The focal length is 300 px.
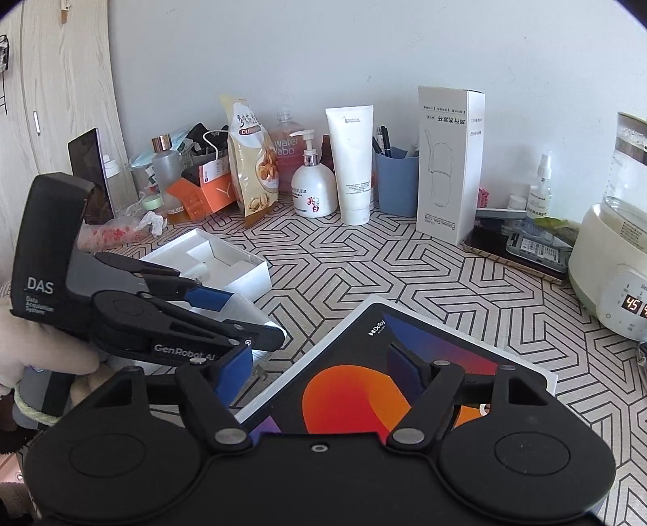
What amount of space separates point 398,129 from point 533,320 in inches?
14.61

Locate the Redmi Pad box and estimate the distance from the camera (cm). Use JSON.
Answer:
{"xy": [363, 389], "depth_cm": 18.6}

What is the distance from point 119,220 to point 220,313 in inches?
17.24

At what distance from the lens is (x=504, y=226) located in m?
0.382

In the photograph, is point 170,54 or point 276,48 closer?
point 276,48

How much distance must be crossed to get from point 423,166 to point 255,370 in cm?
32.9

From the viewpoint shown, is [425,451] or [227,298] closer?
[425,451]

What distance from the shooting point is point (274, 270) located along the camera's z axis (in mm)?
385

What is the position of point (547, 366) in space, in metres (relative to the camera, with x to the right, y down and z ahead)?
(0.214, 0.080, 0.214)

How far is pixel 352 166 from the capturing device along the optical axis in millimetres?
414

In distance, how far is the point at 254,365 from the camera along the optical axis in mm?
262

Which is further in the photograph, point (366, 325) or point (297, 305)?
point (297, 305)

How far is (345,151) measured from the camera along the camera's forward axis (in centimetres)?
40.2

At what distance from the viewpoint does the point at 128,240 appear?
510mm

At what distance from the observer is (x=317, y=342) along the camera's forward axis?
0.919ft

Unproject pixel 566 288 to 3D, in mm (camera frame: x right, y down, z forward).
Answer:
(321, 10, 292)

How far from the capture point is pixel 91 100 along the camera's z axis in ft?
2.402

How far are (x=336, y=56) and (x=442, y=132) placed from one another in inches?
10.81

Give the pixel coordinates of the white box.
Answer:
(226, 263)
